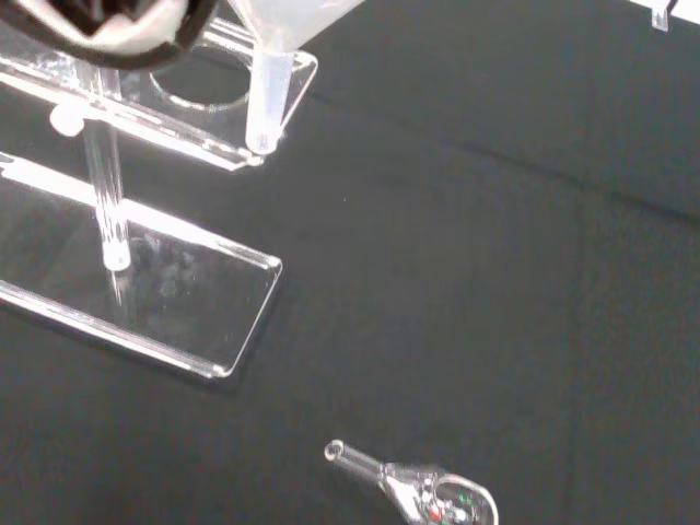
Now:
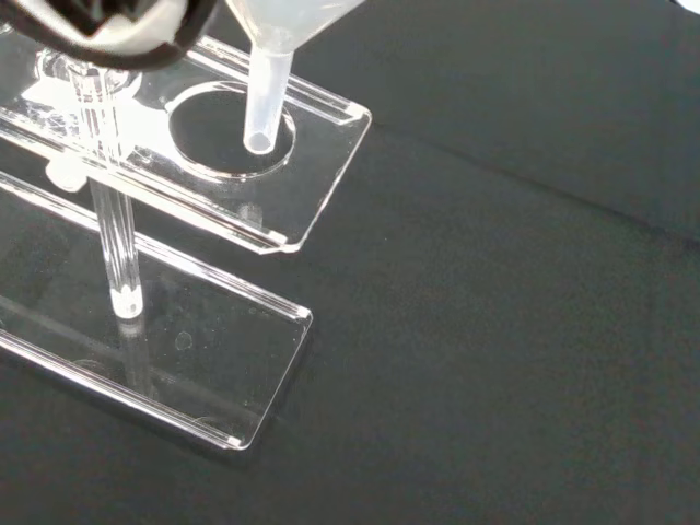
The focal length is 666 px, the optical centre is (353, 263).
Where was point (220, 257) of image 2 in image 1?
[196, 219]
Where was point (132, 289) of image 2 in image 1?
[120, 240]
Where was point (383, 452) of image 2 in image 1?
[350, 375]
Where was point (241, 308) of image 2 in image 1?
[218, 261]
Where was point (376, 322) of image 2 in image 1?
[339, 269]
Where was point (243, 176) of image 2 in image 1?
[214, 108]
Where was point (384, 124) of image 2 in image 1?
[339, 102]
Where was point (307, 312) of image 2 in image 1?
[277, 261]
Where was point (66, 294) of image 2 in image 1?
[59, 254]
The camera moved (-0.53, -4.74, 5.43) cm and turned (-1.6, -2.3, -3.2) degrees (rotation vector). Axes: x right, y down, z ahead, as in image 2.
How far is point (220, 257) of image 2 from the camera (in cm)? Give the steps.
In image 1: (196, 219)
Lens distortion: small
With the camera's turn undone = (196, 219) rotated by (1.6, 2.3, 3.2) degrees = (227, 193)
Parallax in y = 193 - 257 = -64 px
Pixels from centre = 193 - 263 = -70 px
Depth = (focal length * move down - pixels from centre * move ahead) / parallax = (666 * (-4.74) - (-70) * 5.43) / (-64) = (-3156.84 - (-380.1)) / (-64) = -2776.74 / (-64) = 43.4 cm
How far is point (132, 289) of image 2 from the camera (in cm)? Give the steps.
In image 1: (120, 240)
Lens distortion: small
With the camera's turn undone = (120, 240) rotated by (1.6, 2.3, 3.2) degrees = (151, 210)
Parallax in y = 210 - 289 = -79 px
Pixels from centre = 210 - 263 = -53 px
Depth = (focal length * move down - pixels from centre * move ahead) / parallax = (666 * (-4.74) - (-53) * 5.43) / (-79) = (-3156.84 - (-287.79)) / (-79) = -2869.05 / (-79) = 36.3 cm
